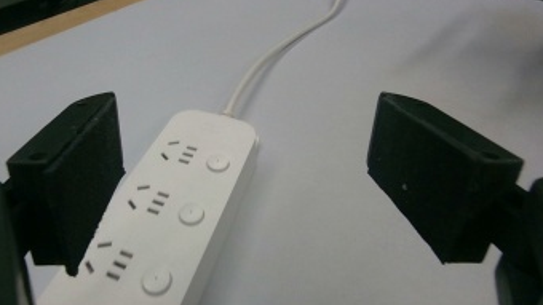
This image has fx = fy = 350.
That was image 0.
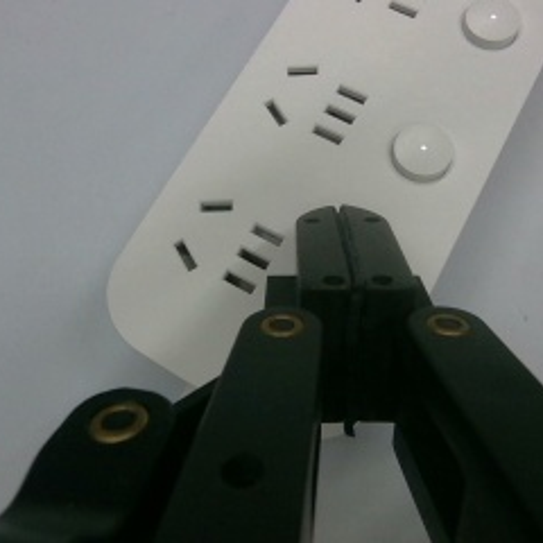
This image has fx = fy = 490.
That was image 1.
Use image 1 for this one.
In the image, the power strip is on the right.
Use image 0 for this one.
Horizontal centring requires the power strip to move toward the right.
